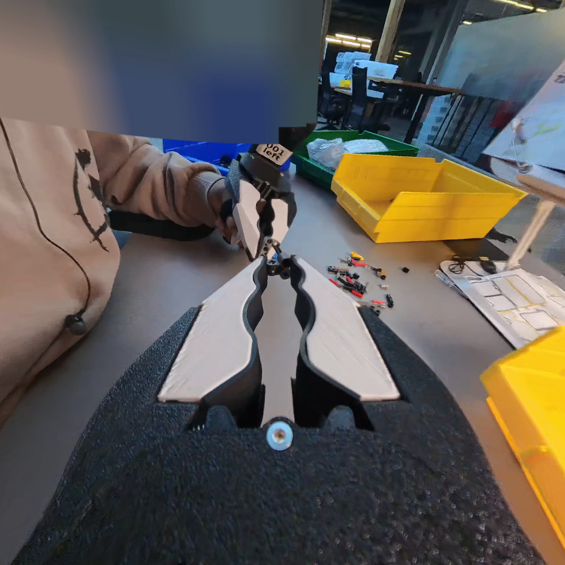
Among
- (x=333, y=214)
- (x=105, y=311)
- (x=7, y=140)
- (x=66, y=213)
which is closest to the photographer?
(x=7, y=140)

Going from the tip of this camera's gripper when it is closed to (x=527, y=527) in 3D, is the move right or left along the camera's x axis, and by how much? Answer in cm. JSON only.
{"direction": "right", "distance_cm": 17.5}

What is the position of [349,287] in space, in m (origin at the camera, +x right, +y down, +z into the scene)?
(0.095, 0.008, 0.336)

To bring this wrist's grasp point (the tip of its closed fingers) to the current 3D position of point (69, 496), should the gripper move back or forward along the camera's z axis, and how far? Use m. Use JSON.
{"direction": "back", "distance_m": 0.107}

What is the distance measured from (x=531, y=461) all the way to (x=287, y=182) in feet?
1.132

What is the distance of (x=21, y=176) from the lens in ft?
0.637

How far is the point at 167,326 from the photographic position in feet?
0.859

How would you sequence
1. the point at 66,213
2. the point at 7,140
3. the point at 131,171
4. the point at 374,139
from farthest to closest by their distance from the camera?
the point at 374,139 → the point at 131,171 → the point at 66,213 → the point at 7,140

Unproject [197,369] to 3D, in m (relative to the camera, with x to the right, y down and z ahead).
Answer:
(-0.025, 0.026, 0.070)

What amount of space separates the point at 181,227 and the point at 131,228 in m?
0.082

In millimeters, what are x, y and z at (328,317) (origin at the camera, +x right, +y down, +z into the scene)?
(18, 13, 90)

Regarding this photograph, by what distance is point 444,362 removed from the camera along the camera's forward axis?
0.873 feet

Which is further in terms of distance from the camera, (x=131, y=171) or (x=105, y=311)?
(x=131, y=171)

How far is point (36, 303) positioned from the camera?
0.202 m

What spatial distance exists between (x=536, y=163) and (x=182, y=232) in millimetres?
482

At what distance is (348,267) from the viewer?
37.4 cm

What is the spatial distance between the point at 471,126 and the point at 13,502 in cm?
614.8

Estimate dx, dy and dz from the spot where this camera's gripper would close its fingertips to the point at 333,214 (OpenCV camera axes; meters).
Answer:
(0.113, -0.135, 0.368)

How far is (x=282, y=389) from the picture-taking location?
224 mm

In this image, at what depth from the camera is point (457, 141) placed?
14.697ft

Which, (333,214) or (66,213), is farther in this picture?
(333,214)

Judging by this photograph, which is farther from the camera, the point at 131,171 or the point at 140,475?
the point at 131,171

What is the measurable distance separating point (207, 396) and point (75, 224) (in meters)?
0.275

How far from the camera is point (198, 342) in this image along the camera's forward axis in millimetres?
79

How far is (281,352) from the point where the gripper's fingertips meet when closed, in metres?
0.134

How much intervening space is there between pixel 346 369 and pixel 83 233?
300 millimetres

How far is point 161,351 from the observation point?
76mm
